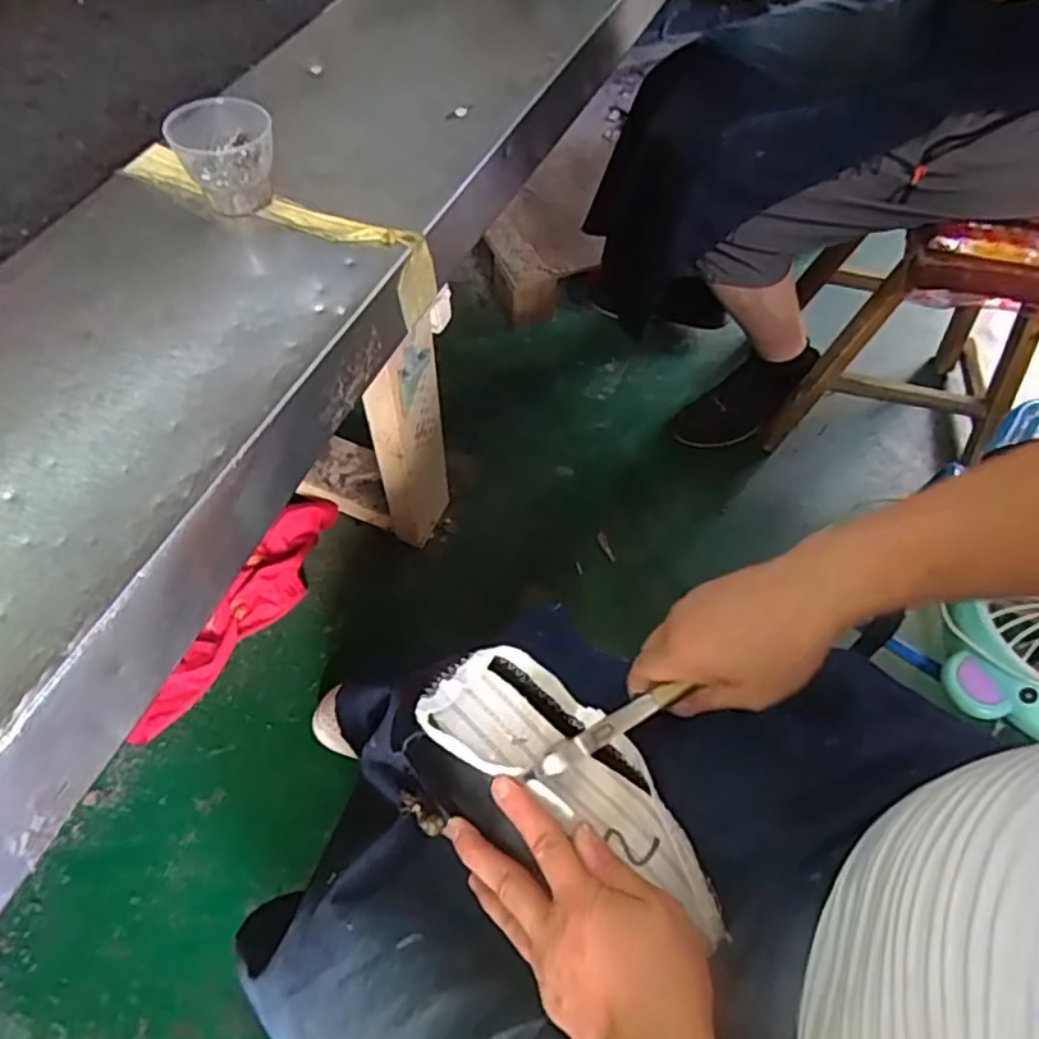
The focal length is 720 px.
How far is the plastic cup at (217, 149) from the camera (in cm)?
47.0
